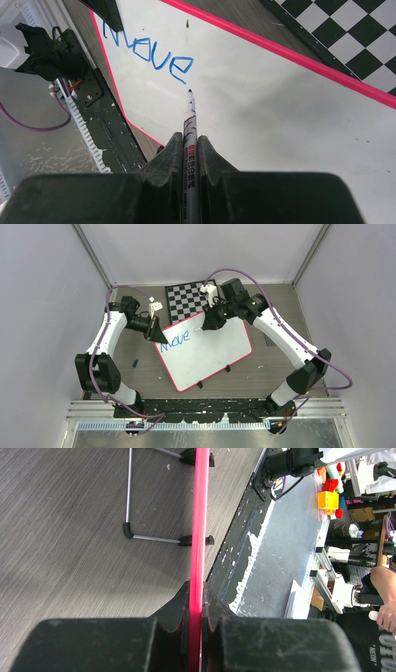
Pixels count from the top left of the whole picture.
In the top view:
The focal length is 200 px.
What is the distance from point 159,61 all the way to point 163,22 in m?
0.051

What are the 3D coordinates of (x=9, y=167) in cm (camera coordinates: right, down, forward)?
(-55.8, 15.7, 60.0)

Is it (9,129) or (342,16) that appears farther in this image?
(9,129)

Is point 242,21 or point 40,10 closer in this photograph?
point 242,21

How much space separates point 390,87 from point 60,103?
0.680 metres

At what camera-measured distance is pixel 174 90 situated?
0.244m

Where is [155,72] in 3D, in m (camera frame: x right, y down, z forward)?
(-0.048, -0.051, 0.248)

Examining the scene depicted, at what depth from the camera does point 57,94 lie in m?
0.531

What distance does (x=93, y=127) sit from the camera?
496 mm

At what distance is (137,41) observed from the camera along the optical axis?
229 mm

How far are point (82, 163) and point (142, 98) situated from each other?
0.319m

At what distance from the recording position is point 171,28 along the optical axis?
184 millimetres

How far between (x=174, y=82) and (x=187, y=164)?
0.145 m

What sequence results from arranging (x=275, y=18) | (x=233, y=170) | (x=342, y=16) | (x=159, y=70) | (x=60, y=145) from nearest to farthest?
(x=233, y=170) → (x=159, y=70) → (x=342, y=16) → (x=275, y=18) → (x=60, y=145)

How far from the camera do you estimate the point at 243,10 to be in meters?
0.380

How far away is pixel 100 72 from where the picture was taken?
49.3 cm

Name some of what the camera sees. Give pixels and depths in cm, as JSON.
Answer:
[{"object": "white marker", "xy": [190, 130], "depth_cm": 12.7}]

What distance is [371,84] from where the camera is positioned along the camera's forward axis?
30.7 cm
